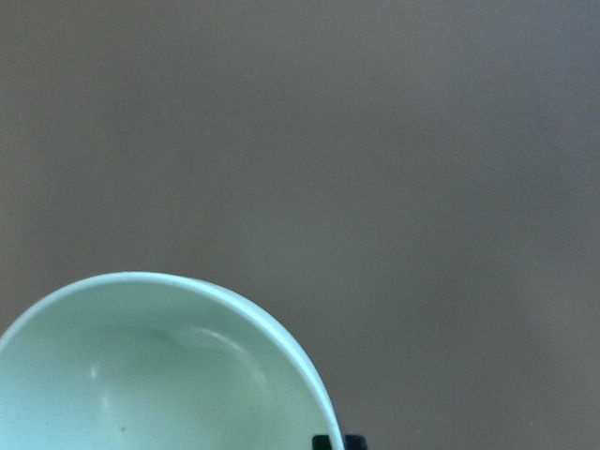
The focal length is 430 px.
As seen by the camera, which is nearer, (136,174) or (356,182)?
(356,182)

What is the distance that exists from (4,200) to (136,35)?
0.11 metres

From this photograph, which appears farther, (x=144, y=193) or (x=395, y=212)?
(x=144, y=193)

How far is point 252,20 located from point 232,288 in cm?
12.3

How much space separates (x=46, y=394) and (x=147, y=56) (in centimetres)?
15.4

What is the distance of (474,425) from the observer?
0.613 ft

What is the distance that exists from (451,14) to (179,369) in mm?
188

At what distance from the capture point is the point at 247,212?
201 mm

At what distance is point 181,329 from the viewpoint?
0.19 metres

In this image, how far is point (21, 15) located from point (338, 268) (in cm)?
20.4

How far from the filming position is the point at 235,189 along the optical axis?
0.660ft

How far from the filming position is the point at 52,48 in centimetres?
21.6

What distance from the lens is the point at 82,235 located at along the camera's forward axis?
220 mm

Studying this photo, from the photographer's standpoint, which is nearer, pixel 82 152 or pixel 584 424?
pixel 584 424

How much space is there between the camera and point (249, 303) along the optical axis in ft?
0.66

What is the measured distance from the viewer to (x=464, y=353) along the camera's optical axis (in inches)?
7.30

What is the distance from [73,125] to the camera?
216 millimetres

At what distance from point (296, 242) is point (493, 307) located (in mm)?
88

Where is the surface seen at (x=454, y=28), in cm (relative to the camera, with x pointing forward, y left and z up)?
(17.7, -6.2, 8.0)

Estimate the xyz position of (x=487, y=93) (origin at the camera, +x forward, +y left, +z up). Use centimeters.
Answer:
(17.6, -7.6, 5.3)

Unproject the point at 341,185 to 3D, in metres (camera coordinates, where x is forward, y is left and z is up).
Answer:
(0.191, -0.018, 0.017)
